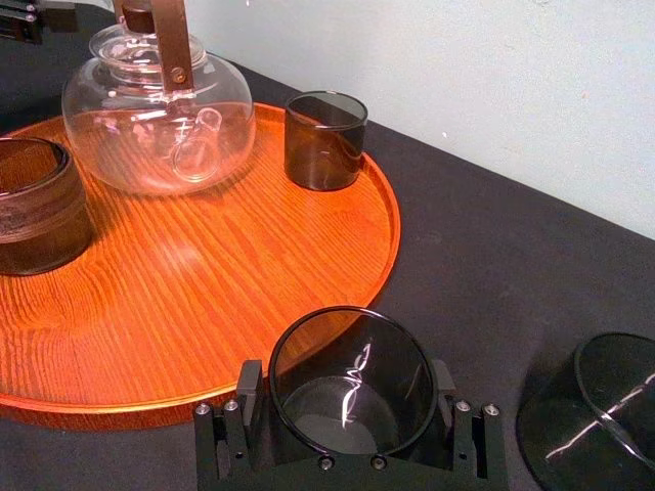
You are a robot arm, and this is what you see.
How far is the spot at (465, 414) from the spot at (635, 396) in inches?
~4 inches

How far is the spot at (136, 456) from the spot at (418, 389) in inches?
~5 inches

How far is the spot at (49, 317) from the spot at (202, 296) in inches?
~3 inches

